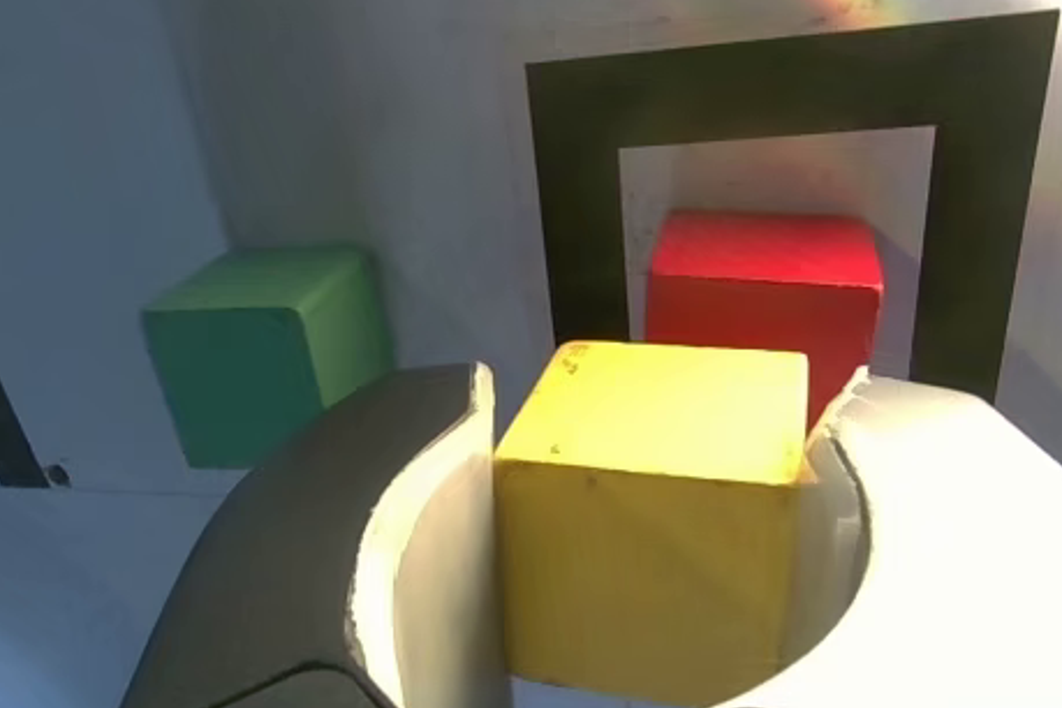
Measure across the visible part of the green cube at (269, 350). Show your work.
Actual size ≈ 5.4 cm
Edges: (162, 386), (384, 312)
Size in pixels = √((384 − 162)² + (386 − 312)²) = 234 px
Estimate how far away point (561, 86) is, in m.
0.18
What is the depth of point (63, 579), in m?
0.31
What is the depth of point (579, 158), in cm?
19.1
